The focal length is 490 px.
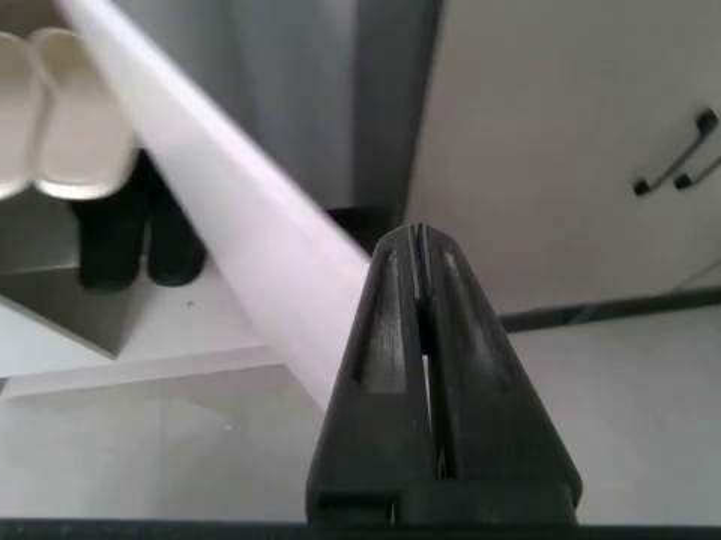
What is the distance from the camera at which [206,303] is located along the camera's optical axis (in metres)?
0.897

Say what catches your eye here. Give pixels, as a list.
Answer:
- cabinet door (229, 225)

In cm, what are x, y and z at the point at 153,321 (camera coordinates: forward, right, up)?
(88.6, -36.7, -9.2)

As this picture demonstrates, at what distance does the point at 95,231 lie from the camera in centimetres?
64.5

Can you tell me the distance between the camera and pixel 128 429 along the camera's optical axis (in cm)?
98.8

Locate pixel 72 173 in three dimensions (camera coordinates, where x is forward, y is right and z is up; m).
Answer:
(0.418, -0.241, 0.081)

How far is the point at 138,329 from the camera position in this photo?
88.2 cm

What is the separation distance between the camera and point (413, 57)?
33.4 centimetres

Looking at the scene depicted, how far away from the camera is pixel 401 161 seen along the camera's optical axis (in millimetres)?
430

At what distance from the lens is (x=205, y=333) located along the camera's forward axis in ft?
2.896

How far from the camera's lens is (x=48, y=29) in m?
0.432
